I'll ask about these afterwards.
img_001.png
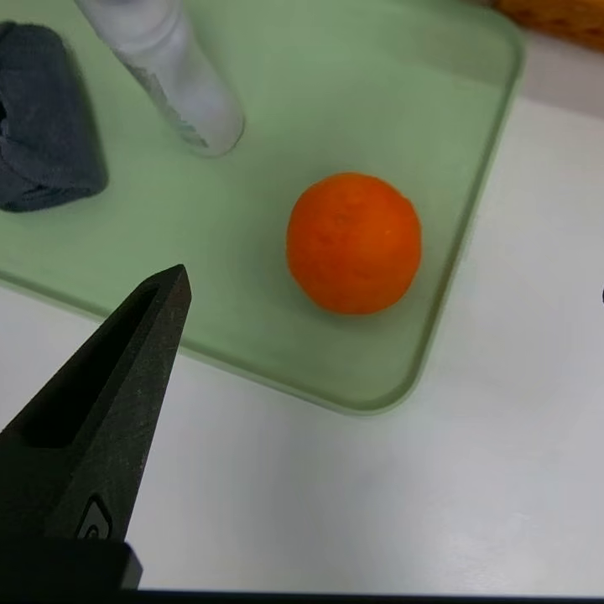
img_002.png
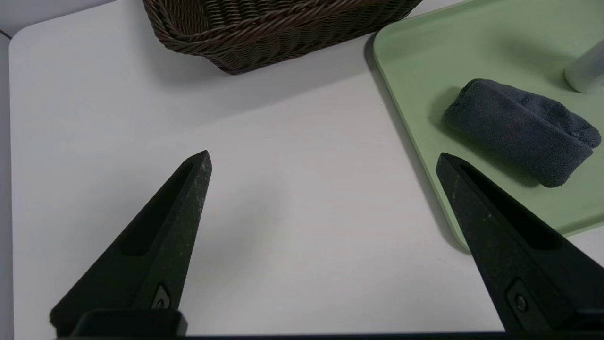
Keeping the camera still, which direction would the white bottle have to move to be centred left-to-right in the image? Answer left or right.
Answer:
Left.
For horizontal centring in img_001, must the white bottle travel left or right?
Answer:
Right.
